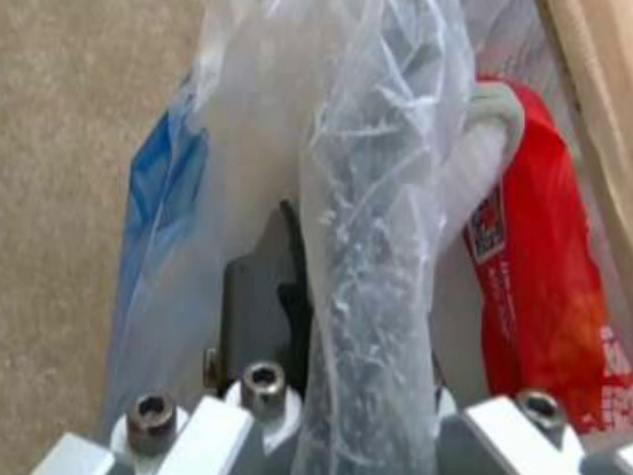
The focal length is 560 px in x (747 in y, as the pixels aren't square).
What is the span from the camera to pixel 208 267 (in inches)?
5.61

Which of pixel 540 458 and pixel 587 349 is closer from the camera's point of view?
pixel 540 458

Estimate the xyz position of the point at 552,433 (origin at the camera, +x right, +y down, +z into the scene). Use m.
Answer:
(0.039, 0.025, 0.098)

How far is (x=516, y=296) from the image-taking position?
0.567 ft

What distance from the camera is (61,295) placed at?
47.2cm

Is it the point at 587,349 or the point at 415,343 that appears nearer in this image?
the point at 415,343

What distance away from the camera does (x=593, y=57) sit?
0.103 meters

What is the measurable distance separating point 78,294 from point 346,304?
0.442 metres

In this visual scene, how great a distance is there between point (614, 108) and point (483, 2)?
4.9cm

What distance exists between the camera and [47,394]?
0.431 metres

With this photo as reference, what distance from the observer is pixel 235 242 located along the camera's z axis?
139mm

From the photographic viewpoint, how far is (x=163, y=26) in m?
0.651

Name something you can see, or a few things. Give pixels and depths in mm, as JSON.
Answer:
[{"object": "crinkly plastic bag", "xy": [381, 180], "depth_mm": 95}]

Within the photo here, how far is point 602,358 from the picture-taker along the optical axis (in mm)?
161

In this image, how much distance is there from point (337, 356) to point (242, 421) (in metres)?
0.017

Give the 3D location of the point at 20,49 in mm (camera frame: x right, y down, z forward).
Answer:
(-326, -155, 586)

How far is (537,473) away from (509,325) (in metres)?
0.097

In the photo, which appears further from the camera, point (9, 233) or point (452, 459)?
point (9, 233)
